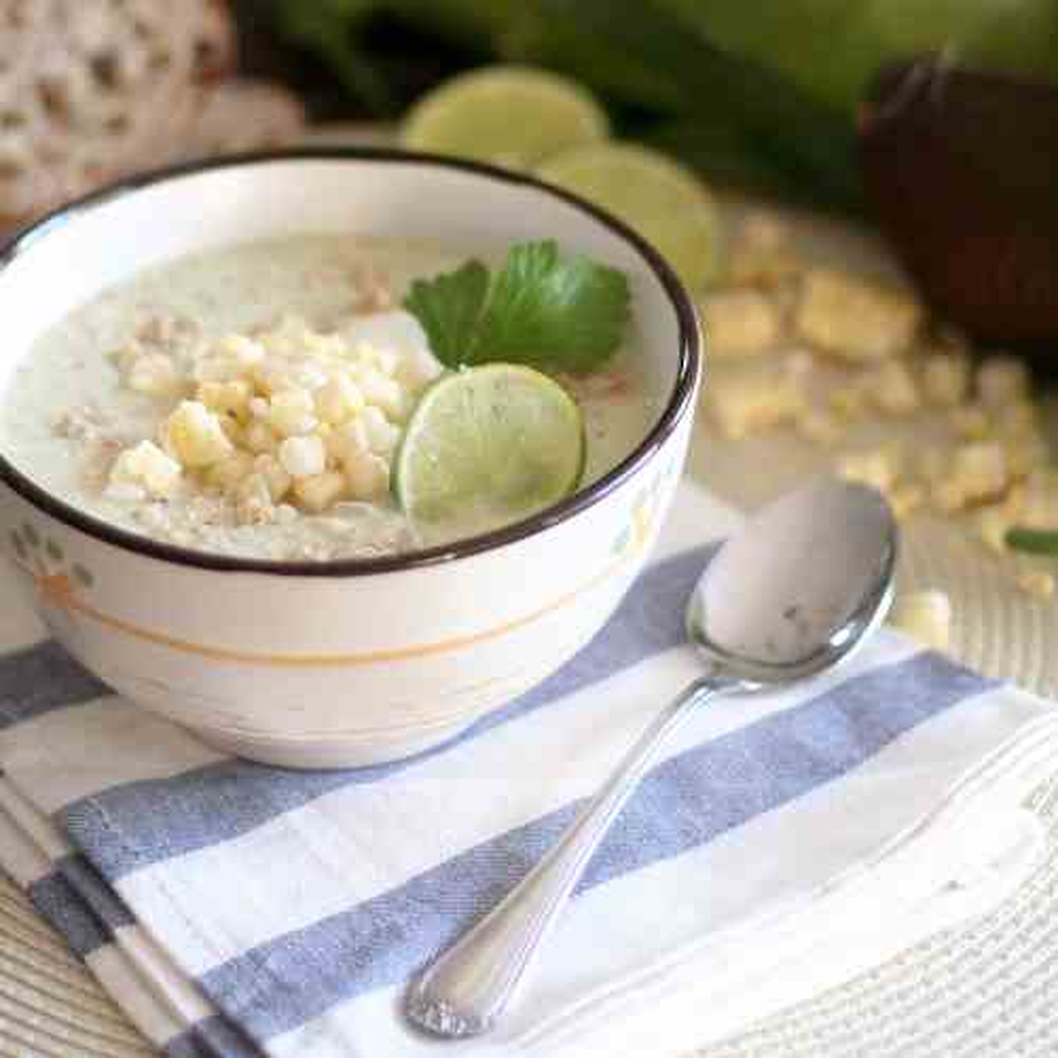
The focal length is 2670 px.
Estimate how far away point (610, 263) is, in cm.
54.5
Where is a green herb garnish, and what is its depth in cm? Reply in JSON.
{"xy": [525, 312], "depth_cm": 52.3}
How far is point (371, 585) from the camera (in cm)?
45.1
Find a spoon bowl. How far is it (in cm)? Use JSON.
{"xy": [796, 585], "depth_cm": 54.5}
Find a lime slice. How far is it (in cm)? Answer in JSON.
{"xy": [504, 117], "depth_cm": 72.4}
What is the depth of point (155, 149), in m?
0.721
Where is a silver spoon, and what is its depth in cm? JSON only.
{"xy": [743, 650], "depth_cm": 53.3}
